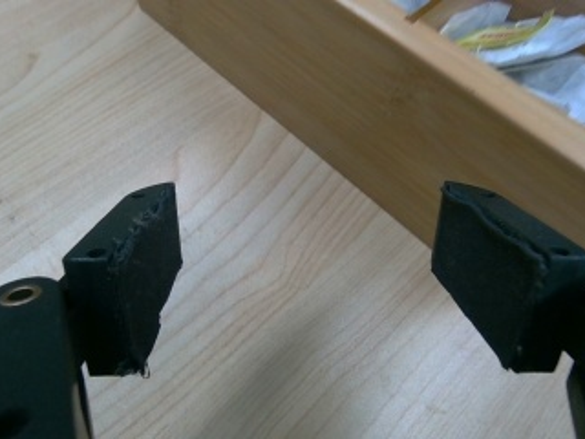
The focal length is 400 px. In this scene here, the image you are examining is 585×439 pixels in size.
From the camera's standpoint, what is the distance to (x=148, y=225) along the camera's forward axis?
8.8cm

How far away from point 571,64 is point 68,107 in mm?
208

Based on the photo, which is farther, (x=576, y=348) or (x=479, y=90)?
(x=479, y=90)

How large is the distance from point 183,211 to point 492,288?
0.126 m

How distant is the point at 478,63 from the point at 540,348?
81 millimetres

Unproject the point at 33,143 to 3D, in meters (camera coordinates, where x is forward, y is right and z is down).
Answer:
(0.175, -0.117, -0.034)

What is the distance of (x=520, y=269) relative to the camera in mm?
65

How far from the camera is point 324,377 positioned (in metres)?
0.144

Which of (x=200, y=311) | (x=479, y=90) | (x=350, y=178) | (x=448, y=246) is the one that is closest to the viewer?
(x=448, y=246)

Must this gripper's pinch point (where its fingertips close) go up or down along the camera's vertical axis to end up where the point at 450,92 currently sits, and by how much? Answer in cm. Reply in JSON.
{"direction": "up", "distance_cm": 3.8}

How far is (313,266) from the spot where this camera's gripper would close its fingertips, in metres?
0.053

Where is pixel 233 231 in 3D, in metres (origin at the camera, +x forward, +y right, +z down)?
(0.165, -0.025, 0.005)

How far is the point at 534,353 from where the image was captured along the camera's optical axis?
0.215 feet

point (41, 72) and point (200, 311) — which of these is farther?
point (41, 72)

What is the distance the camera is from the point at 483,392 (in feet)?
0.480

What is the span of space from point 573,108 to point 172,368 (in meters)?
0.160

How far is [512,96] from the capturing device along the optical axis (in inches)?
4.26

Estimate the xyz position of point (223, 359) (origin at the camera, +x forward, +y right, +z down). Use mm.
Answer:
(143, -25, 51)

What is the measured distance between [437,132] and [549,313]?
0.076 m

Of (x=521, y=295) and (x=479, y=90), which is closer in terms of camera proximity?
(x=521, y=295)

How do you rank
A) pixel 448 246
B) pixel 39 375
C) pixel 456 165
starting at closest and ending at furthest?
pixel 39 375 < pixel 448 246 < pixel 456 165

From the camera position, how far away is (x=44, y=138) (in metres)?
0.176

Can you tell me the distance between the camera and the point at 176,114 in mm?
188

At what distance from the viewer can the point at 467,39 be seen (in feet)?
0.457

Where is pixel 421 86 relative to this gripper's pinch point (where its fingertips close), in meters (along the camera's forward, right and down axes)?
(0.007, 0.032, -0.042)

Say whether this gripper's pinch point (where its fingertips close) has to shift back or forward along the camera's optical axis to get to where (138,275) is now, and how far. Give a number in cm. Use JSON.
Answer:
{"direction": "back", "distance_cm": 3.0}
